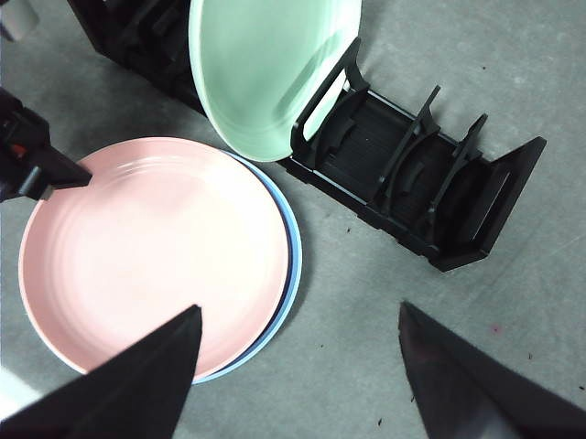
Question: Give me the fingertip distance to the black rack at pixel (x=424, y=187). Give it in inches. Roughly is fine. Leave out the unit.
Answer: 12

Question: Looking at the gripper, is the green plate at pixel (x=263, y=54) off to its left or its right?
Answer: left

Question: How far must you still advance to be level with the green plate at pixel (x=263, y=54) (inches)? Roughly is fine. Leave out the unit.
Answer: 10

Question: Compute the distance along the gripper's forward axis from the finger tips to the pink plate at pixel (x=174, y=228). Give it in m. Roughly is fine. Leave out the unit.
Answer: 0.24

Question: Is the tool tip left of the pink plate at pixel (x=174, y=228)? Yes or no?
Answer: no

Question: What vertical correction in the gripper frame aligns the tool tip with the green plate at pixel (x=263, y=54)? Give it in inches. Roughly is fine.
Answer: 3 up

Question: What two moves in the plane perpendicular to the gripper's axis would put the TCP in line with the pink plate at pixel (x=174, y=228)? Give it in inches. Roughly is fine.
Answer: 4 left and 3 down

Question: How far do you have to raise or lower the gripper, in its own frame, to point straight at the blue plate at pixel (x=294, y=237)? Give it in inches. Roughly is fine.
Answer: 3 down

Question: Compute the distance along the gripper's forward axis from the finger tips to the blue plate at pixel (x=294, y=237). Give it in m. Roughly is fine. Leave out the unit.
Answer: 0.23

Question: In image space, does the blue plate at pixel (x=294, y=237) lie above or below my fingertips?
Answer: above

